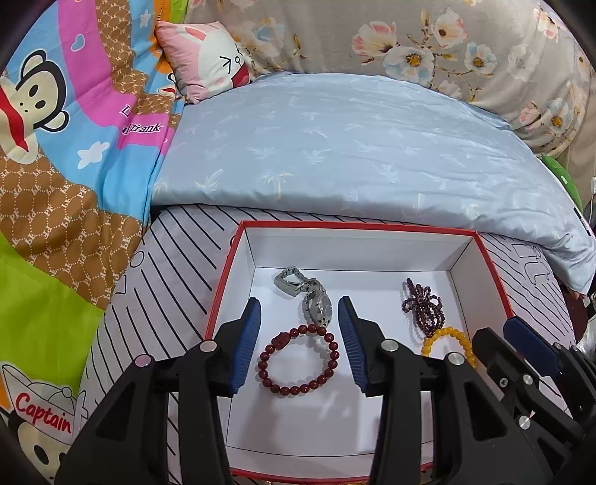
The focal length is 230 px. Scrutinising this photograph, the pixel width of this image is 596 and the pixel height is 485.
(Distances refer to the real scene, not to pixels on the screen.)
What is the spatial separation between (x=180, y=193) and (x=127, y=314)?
170mm

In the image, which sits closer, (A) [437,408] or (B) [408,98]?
(A) [437,408]

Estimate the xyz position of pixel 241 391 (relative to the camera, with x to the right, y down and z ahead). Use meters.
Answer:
(-0.045, 0.118, 0.152)

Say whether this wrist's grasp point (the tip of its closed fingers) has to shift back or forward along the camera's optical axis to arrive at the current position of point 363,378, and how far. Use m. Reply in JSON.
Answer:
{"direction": "back", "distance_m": 0.063}

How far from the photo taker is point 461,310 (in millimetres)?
189

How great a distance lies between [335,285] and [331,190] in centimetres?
11.1

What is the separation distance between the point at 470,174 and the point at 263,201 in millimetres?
359

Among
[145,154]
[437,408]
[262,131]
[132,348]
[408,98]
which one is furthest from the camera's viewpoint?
[408,98]

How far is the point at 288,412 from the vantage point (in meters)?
0.140

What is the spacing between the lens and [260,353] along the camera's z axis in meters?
0.170

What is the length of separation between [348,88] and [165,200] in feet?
2.259

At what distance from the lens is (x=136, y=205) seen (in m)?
0.262

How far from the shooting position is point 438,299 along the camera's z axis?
0.619 ft

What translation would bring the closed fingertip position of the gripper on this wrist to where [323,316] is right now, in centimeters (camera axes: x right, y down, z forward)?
(2.2, 2.8, 5.7)

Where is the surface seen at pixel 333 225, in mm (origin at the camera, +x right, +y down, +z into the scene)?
(29, -14, 187)

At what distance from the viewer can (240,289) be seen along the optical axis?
18.8 centimetres

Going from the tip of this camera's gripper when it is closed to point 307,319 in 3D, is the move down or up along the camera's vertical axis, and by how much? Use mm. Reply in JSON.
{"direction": "down", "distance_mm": 33}

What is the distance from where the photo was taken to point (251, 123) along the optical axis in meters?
0.402

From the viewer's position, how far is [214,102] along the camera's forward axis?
54.4 centimetres

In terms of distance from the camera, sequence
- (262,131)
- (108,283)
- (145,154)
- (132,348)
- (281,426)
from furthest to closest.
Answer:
(262,131) > (145,154) > (108,283) > (132,348) > (281,426)

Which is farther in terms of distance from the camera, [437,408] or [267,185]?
[267,185]

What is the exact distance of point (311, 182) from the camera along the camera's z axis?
270mm

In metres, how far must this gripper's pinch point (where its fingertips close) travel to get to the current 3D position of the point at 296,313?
0.075

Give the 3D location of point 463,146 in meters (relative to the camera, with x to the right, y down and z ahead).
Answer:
(0.383, -0.223, 0.394)

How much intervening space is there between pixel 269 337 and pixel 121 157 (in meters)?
0.367

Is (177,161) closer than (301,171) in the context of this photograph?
No

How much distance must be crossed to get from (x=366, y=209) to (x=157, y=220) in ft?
0.927
